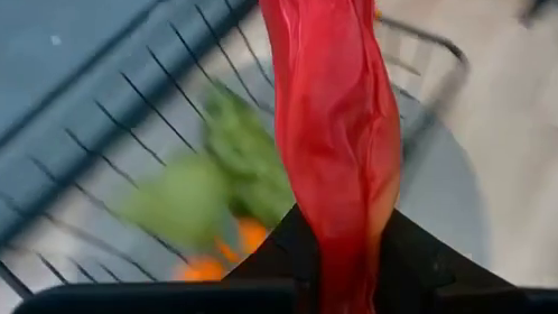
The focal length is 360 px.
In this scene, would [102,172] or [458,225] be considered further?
[102,172]

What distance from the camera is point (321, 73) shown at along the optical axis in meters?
0.082

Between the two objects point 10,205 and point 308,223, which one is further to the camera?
point 10,205

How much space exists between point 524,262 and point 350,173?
0.306 metres

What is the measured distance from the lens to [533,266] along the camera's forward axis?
0.291 metres

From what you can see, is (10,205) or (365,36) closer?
(365,36)

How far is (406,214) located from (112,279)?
281 millimetres

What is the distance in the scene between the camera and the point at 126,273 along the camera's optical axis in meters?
0.352

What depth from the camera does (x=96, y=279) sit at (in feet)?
1.161

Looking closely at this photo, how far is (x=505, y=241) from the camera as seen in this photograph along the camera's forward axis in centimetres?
30.6

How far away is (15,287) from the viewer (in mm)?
358

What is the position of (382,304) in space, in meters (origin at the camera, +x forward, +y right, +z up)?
(0.080, 0.023, -0.033)

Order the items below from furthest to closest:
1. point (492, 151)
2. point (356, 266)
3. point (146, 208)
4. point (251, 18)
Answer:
1. point (251, 18)
2. point (492, 151)
3. point (146, 208)
4. point (356, 266)

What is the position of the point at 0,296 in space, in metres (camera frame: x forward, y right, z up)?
(0.358, -0.255, -0.128)

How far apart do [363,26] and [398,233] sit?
1.89 inches

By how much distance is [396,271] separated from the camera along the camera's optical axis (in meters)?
0.071

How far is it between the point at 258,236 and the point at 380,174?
0.241m

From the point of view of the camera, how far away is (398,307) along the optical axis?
0.071 m

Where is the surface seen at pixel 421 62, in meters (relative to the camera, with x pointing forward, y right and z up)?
(0.413, 0.169, 0.112)

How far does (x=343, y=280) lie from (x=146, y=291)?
1.94 inches

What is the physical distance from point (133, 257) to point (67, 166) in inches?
5.48

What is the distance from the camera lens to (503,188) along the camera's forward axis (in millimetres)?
326

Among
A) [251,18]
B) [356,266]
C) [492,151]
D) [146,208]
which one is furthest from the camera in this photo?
[251,18]
